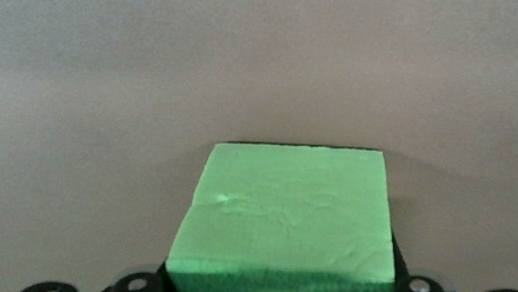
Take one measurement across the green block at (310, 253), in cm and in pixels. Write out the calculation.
Physical span ≈ 5.9 cm
Edge pixels: (171, 253), (392, 253)
Span in pixels = 392 - 171 = 221 px
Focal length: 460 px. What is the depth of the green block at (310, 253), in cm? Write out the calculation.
Distance = focal length * physical span / span in pixels = 460 * 5.9 / 221 = 12.3 cm
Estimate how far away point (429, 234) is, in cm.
17.4
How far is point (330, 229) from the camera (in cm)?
12.9
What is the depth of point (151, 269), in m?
0.186
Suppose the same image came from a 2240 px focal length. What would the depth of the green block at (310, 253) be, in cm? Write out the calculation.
Distance = focal length * physical span / span in pixels = 2240 * 5.9 / 221 = 59.8 cm
